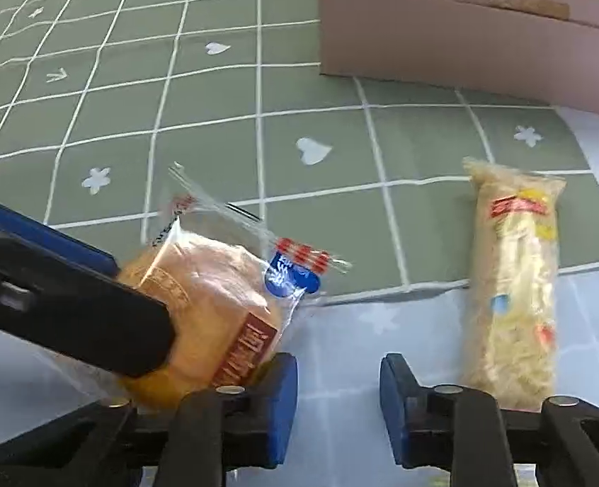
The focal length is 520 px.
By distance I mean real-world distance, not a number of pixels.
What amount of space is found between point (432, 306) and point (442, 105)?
0.110 metres

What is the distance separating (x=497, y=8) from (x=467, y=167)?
81 mm

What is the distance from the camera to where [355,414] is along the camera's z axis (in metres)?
0.163

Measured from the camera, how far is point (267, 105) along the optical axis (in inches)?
9.94

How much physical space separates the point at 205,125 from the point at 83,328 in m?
0.162

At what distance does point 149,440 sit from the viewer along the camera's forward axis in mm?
83

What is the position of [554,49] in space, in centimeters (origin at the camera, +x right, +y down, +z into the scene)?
(12.2, -9.4, 22.1)

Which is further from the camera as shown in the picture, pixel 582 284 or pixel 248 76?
pixel 248 76

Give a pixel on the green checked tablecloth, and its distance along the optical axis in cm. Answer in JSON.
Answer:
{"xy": [114, 46], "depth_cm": 30.4}

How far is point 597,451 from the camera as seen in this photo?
6.5cm

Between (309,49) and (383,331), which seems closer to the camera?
(383,331)

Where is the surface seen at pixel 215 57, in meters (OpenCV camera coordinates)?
(-0.048, -0.105, 0.284)

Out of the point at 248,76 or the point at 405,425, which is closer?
the point at 405,425

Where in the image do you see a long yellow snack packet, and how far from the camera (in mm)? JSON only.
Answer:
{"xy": [515, 285], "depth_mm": 160}

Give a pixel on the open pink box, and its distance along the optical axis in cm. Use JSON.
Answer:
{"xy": [505, 46], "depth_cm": 22.8}

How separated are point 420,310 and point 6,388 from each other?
6.25 inches

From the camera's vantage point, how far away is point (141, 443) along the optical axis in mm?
83

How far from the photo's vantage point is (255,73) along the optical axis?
0.270 metres

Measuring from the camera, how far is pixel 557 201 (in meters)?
0.205

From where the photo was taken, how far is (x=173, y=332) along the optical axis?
0.121 m
